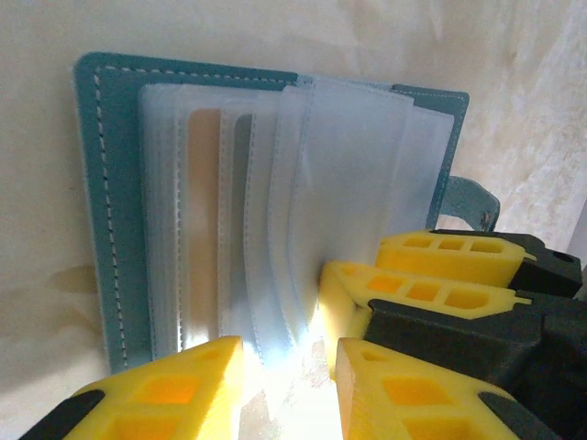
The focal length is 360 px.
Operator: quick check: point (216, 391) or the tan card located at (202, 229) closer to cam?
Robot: Point (216, 391)
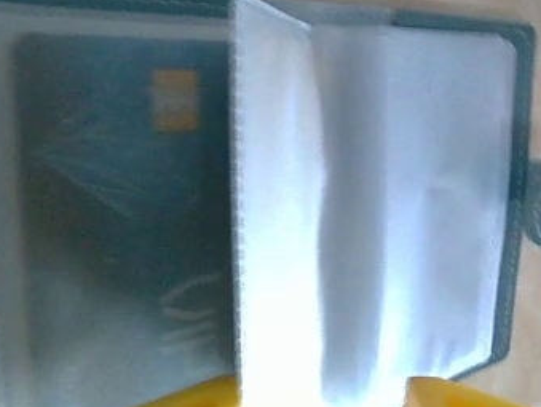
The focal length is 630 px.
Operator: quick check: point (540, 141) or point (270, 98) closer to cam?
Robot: Point (270, 98)
